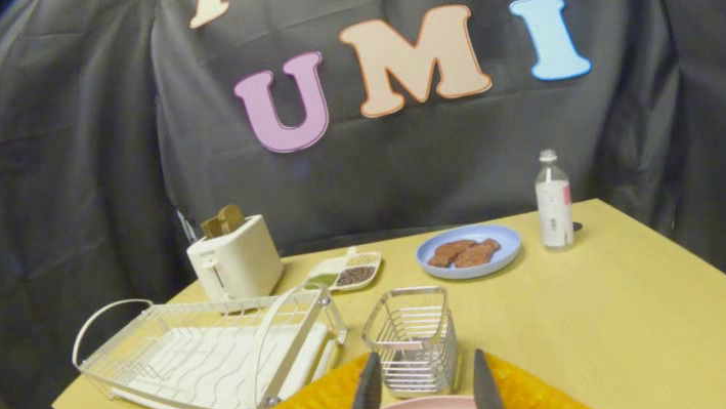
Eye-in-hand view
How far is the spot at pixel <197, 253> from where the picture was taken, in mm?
612

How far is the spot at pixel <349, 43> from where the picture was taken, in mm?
876

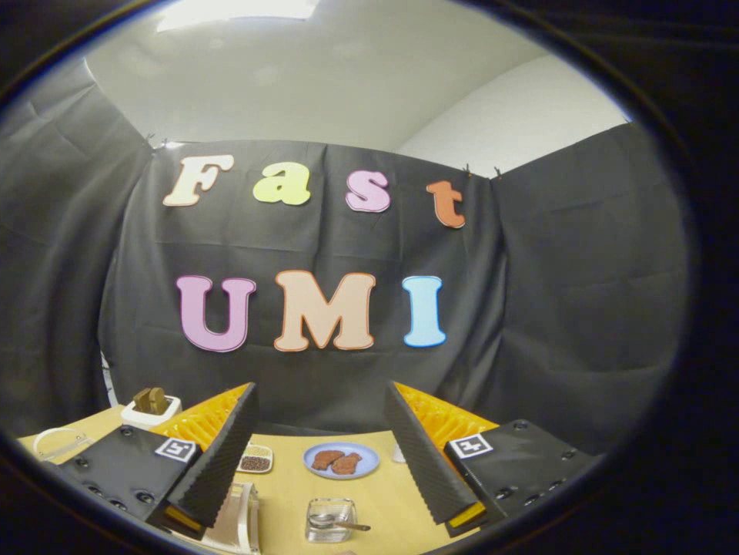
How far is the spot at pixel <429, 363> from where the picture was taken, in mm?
907

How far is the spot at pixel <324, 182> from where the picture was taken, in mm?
1041

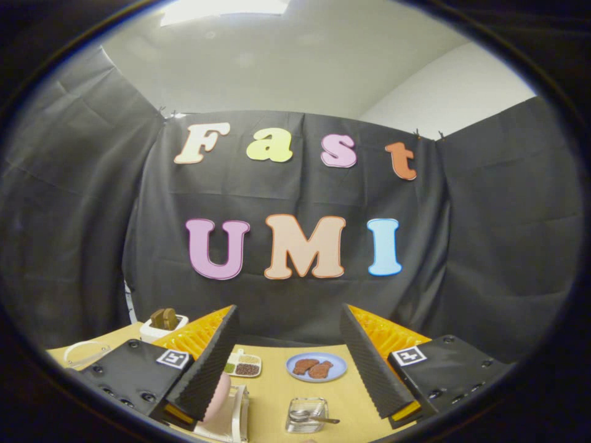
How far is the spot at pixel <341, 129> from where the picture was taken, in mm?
1098

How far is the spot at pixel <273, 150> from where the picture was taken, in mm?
1020

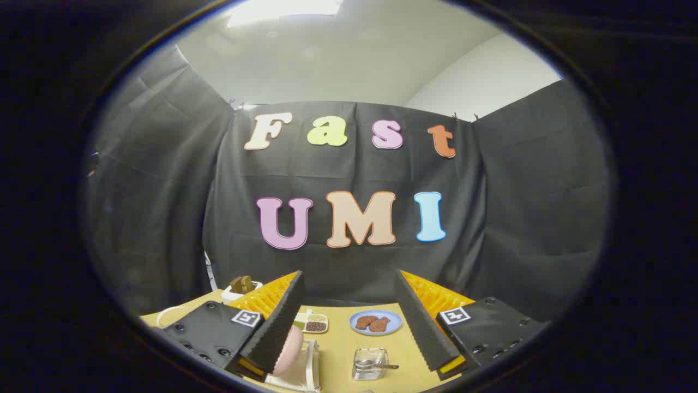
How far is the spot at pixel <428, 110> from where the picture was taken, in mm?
1828

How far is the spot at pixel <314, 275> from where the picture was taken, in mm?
843

